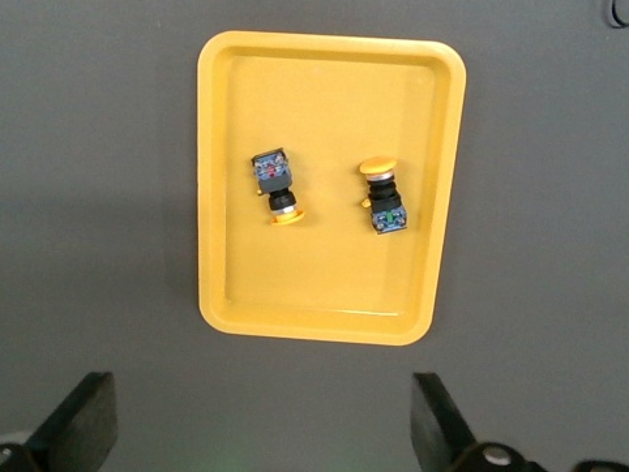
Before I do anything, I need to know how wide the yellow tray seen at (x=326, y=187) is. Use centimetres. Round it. 26cm
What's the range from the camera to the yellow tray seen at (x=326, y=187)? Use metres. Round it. 0.56m
